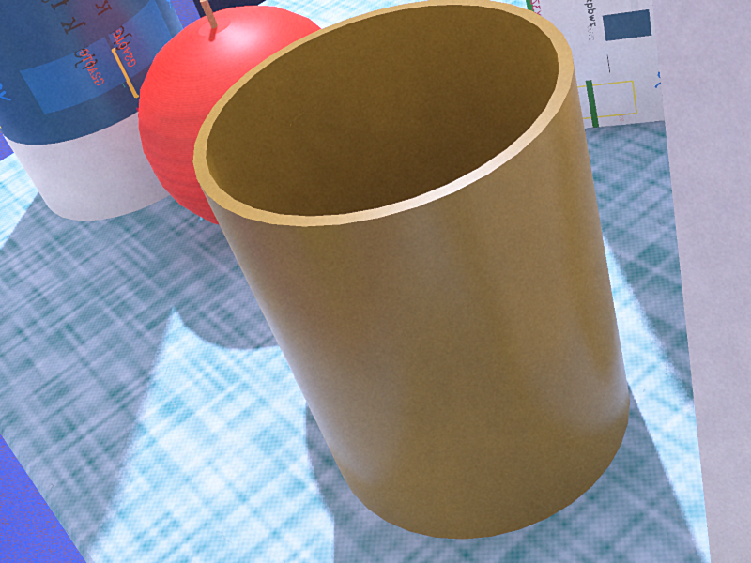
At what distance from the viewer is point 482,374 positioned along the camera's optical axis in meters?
0.215

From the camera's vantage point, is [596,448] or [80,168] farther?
[80,168]

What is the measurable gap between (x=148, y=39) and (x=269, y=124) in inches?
6.37

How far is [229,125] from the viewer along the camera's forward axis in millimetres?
236

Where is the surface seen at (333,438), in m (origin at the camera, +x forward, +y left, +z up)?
(0.250, 0.011, -0.040)

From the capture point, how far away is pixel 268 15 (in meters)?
0.344

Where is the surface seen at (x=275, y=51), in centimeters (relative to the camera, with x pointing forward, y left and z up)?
(33.1, 3.4, 7.7)

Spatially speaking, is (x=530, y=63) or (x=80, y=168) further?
(x=80, y=168)

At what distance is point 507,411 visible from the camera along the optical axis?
0.224 meters

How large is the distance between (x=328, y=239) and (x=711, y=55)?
0.087 meters

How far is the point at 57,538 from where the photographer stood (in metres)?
1.564

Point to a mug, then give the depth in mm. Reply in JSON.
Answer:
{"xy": [439, 288], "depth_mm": 197}

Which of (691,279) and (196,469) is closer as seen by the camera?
(691,279)

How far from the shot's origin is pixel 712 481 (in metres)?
0.186

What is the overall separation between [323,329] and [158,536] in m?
0.108

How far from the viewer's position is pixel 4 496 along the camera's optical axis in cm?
166.6

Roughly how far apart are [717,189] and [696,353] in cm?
3.7

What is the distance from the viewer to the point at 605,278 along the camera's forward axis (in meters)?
0.237
